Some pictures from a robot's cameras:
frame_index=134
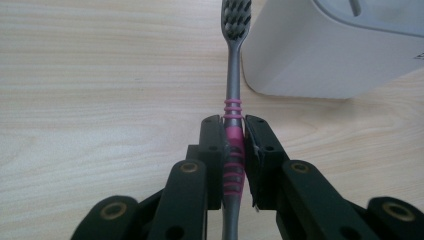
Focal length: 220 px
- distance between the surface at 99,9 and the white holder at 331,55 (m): 0.214
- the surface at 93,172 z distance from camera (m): 0.168
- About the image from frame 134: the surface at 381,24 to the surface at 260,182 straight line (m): 0.129
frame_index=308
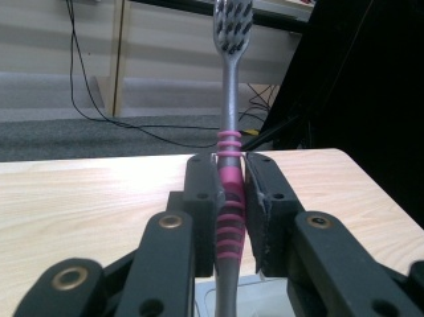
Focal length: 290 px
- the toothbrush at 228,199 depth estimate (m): 0.096
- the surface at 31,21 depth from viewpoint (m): 1.071
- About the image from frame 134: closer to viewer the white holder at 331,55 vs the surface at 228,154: surface at 228,154
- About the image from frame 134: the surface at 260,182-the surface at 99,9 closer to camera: surface at 260,182
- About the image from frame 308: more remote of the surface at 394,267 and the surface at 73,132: surface at 73,132
